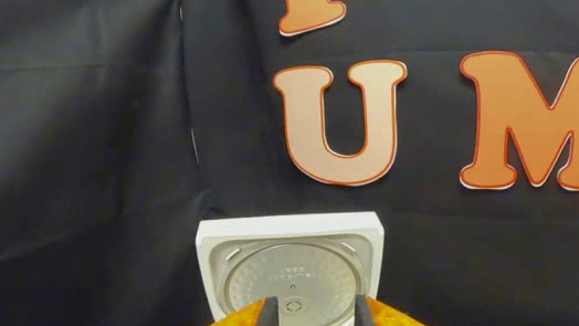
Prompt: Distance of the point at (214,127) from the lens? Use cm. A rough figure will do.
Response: roughly 103 centimetres

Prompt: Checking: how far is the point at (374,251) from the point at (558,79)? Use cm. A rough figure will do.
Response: roughly 53 centimetres

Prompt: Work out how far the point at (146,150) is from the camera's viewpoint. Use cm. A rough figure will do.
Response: roughly 87 centimetres

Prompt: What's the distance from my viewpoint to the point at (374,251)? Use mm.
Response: roughly 419 millimetres

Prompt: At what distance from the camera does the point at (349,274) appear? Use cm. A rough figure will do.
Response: roughly 44 centimetres

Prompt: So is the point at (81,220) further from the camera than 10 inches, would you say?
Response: yes

